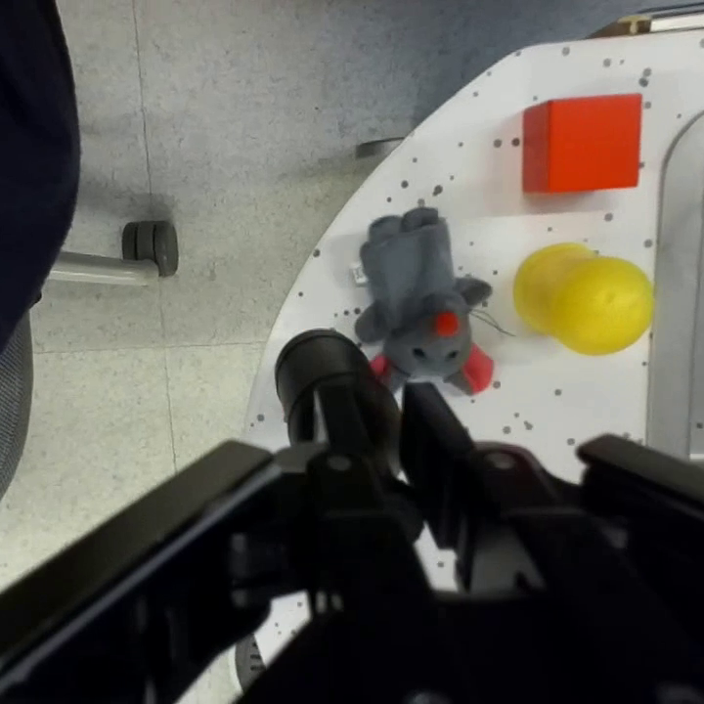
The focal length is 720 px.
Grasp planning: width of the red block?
0.036 m
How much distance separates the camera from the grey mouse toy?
0.246 m
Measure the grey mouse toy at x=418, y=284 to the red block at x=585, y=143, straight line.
0.068 m
